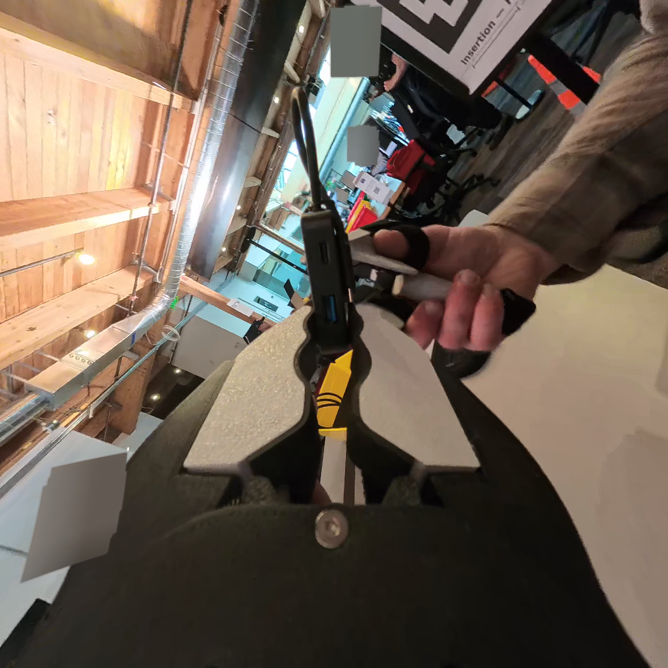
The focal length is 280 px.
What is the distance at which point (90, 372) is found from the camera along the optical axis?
3.25 m

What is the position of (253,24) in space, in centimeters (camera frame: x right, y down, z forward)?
(-89.2, -344.0, 311.8)

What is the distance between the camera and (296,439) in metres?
0.07

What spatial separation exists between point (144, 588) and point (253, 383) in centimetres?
4.8

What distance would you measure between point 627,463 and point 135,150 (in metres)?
4.76

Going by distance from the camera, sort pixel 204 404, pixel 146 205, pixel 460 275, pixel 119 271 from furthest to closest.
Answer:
pixel 119 271, pixel 146 205, pixel 460 275, pixel 204 404

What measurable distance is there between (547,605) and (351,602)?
2.9 centimetres

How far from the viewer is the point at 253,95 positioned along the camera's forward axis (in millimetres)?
3528

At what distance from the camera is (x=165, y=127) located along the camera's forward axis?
9.432 ft

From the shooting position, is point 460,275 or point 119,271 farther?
point 119,271

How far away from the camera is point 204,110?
3204 millimetres

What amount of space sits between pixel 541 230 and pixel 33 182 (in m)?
3.85

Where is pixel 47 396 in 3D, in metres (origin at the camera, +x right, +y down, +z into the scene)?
(-2.859, 0.627, 2.800)

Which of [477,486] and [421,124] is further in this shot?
[421,124]

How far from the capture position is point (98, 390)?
4.75 m

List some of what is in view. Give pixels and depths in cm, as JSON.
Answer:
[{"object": "black switch", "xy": [327, 275], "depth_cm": 11.5}, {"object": "yellow bin", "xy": [334, 390], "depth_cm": 82.5}]

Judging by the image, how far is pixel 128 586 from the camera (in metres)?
0.04

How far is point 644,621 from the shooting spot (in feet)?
0.63
